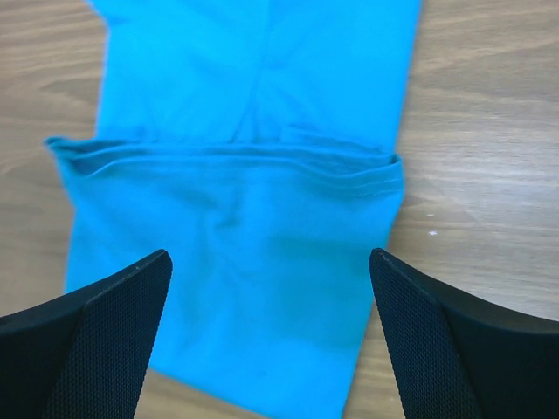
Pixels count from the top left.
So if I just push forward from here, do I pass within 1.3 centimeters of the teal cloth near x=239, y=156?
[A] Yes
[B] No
B

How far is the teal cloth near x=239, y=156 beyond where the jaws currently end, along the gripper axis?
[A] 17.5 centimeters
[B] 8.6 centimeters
B

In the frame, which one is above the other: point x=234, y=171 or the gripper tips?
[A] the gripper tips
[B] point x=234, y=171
B

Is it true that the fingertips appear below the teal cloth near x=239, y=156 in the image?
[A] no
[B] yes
B

